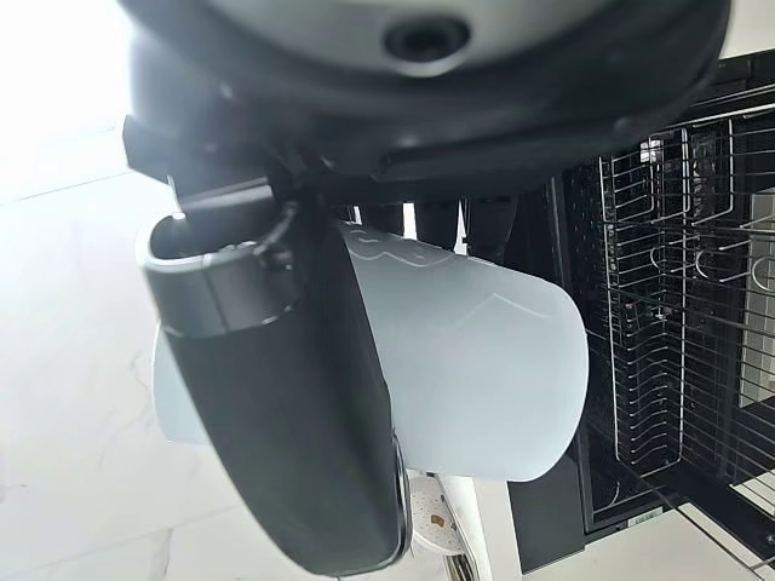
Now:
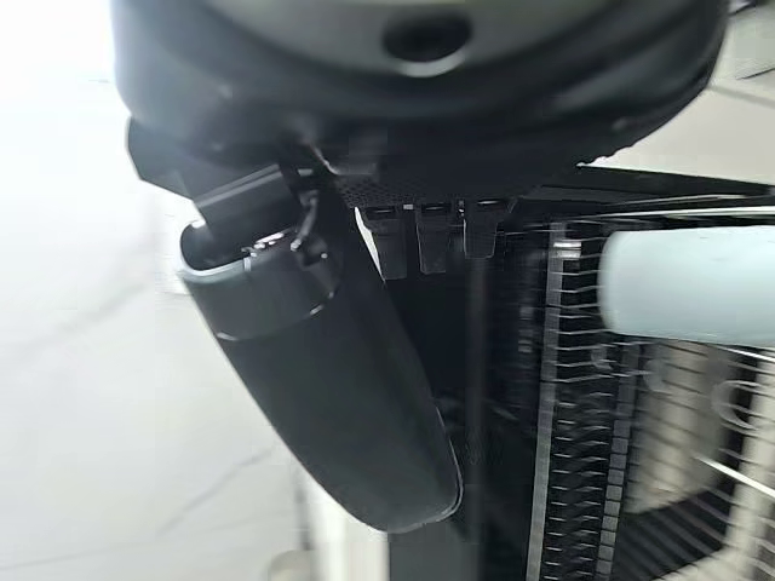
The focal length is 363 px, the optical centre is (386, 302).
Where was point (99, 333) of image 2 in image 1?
hidden
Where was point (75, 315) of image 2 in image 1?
hidden
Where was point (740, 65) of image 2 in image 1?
out of view
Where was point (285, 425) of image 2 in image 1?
on the gripper
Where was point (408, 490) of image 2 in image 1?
on the gripper
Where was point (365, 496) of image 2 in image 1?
on the gripper
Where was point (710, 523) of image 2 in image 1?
out of view
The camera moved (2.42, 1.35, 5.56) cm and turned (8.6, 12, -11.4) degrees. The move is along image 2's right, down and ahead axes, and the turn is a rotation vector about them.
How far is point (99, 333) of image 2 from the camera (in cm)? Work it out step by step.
Same point in image 1: hidden, so can't triangulate
Depth: about 66.3 cm
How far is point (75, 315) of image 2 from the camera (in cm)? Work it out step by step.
Same point in image 1: hidden, so can't triangulate
Depth: about 64.5 cm
